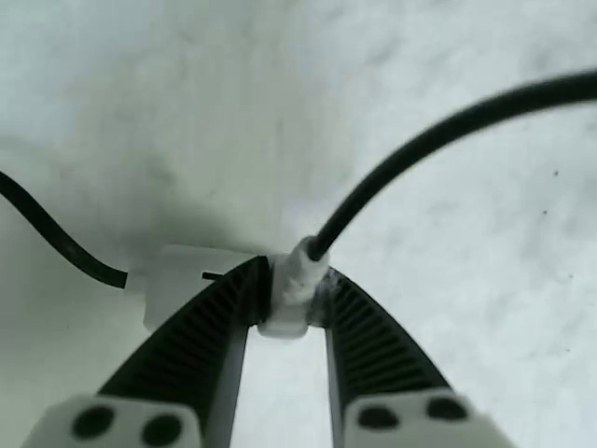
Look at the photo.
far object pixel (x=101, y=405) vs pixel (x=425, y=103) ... pixel (x=425, y=103)
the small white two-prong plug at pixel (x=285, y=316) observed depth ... 123 millimetres
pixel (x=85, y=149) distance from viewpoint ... 136 millimetres
